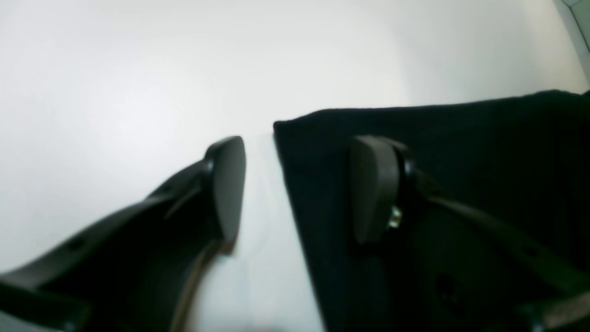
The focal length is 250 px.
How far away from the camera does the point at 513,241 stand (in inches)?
2.14

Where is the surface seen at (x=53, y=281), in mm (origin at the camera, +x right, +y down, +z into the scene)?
(-43, 20, 43)

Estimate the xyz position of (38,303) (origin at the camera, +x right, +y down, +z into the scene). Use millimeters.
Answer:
(-42, 22, 39)

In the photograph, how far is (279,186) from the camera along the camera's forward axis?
0.12 m

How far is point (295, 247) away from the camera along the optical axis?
0.12 meters

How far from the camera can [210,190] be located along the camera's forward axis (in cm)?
7.9

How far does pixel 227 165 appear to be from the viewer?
3.63 inches

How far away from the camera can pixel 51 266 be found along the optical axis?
0.151 ft

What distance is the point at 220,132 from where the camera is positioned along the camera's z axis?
0.414 ft

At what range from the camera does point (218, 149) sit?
84 mm

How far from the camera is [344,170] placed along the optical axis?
12.9 centimetres
